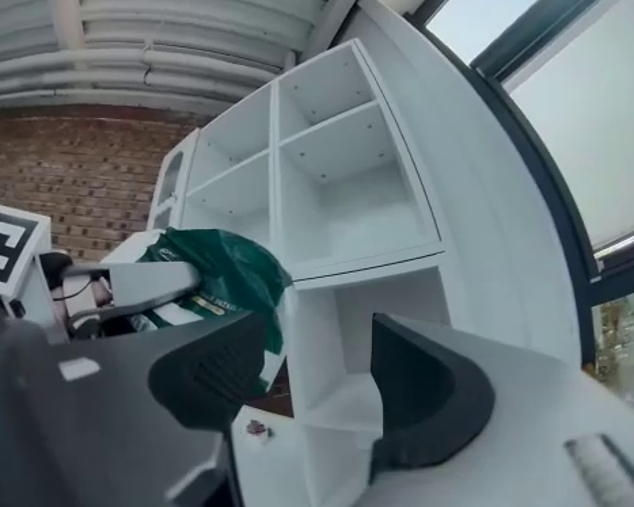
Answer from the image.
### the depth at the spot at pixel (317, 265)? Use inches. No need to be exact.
14in, roughly.

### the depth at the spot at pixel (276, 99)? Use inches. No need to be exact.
19in, roughly.

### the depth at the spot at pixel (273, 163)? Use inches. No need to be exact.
18in, roughly.

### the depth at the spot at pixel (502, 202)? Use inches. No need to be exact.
13in, roughly.

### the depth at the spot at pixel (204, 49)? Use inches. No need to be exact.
36in, roughly.

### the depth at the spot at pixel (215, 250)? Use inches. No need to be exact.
7in, roughly.

